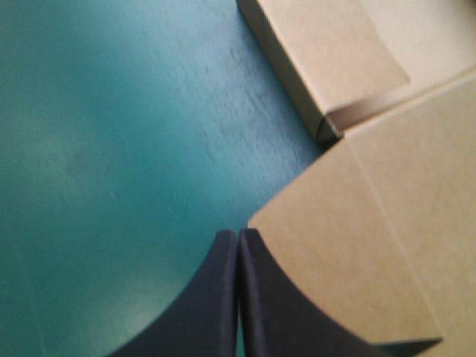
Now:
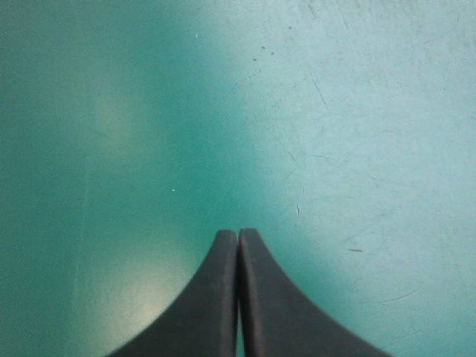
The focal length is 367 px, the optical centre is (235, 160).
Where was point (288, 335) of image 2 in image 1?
on the gripper
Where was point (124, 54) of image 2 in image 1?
[47, 224]
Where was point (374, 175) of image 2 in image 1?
hidden
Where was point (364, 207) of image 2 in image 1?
hidden
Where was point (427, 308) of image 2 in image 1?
out of view
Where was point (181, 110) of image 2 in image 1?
[113, 268]
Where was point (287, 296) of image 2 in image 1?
on the gripper
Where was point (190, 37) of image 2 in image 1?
[103, 196]
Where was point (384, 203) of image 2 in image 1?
hidden
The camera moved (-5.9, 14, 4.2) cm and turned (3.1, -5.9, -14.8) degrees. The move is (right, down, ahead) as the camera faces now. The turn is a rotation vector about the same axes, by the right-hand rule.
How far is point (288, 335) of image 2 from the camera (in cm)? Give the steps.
In image 1: it moves with the camera, so can't triangulate
Depth: about 6.4 cm
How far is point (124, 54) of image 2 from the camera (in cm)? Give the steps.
In image 1: (47, 224)
Lens distortion: small
Corrected for the turn = (47, 224) rotated by (-3.1, 5.9, 14.8) degrees = (79, 197)
Disparity in y = 197 - 54 = 143 px
Pixels from centre = 197 - 160 = 37 px
Depth = (focal length * move down - pixels from centre * move ahead) / disparity = (367 * 14 - 37 * 4.2) / 143 = (5138 - 155.4) / 143 = 4982.6 / 143 = 34.8 cm
